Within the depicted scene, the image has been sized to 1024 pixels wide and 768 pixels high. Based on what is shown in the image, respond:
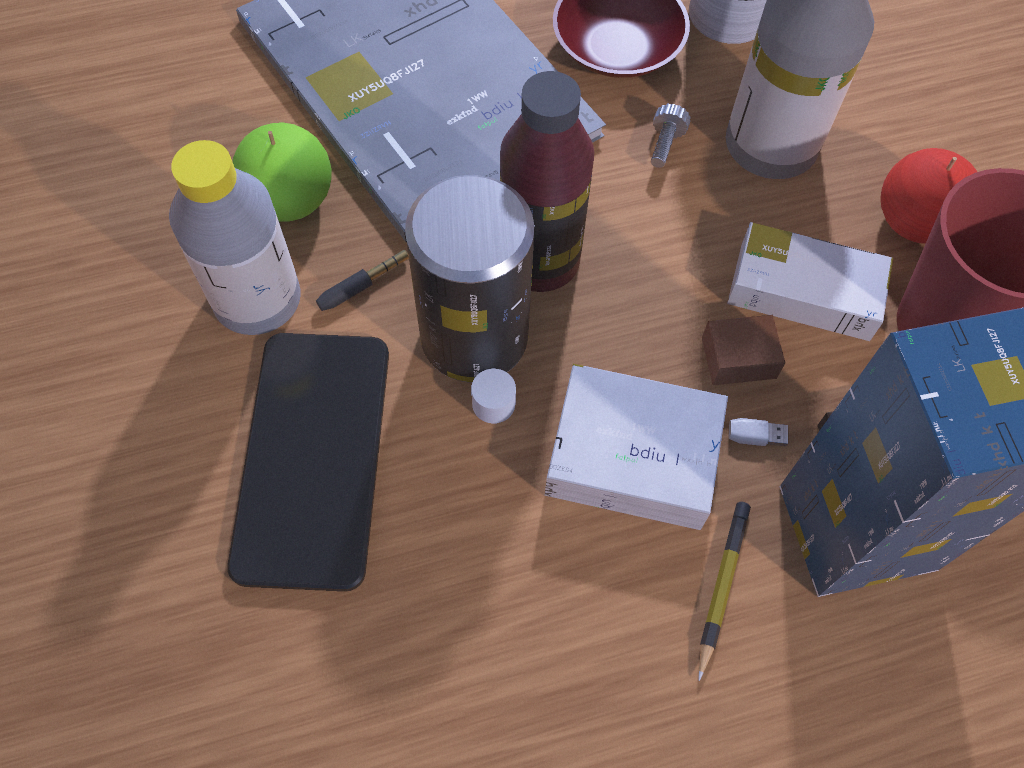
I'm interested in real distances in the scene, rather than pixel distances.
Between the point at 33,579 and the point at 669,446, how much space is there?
1.170 ft

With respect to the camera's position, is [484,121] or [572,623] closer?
[572,623]

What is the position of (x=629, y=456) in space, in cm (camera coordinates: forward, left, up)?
(56.1, -6.5, -4.0)

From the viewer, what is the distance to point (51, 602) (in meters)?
0.552

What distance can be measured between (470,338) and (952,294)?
0.264 meters

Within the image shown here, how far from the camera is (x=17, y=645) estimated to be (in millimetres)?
542

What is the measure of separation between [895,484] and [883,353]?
0.191ft

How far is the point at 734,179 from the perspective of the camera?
2.237 feet

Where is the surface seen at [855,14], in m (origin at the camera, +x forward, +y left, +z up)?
(0.572, -0.193, 0.208)

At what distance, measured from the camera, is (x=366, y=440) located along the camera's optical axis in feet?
1.926

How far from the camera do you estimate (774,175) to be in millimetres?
679

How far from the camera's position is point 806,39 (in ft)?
1.897

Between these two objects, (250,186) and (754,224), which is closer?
(250,186)

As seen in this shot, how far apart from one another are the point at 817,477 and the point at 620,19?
1.263 ft

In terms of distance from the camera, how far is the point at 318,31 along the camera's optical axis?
0.718 metres

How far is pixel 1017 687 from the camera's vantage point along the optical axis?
539mm

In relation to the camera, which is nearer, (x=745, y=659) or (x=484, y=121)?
(x=745, y=659)
